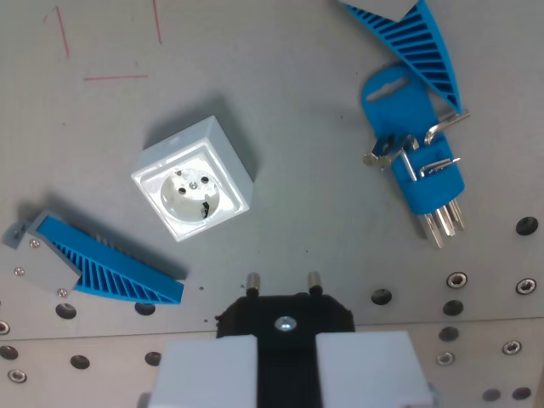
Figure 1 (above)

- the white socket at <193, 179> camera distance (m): 0.37
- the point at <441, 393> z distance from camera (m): 0.52
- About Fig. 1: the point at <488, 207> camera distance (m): 0.42
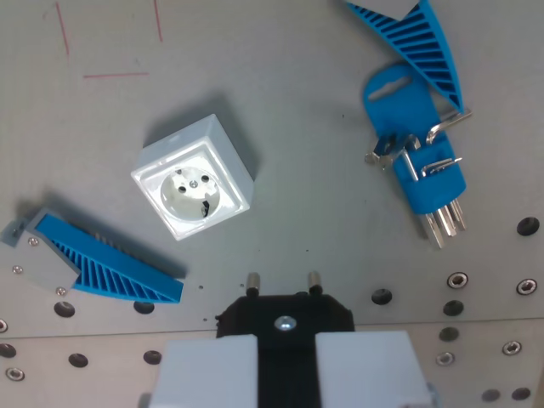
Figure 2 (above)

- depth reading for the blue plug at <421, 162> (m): 0.38
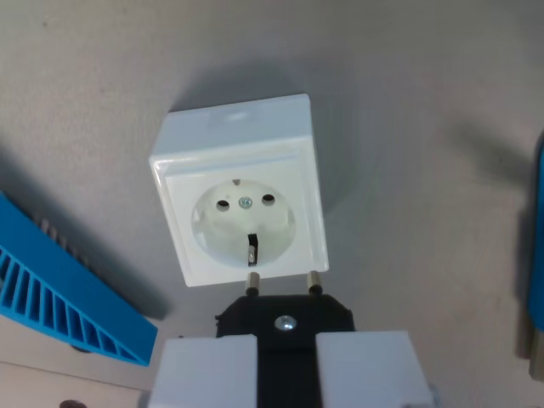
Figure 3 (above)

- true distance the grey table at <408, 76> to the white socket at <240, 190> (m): 0.09
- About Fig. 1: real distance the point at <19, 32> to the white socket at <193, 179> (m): 0.15
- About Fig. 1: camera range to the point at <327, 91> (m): 0.37
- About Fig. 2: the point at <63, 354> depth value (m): 0.49
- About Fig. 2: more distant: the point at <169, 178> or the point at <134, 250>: point at <134, 250>
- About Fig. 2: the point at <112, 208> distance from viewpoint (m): 0.42
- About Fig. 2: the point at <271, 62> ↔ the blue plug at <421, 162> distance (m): 0.13
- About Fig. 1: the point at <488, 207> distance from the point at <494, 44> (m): 0.13
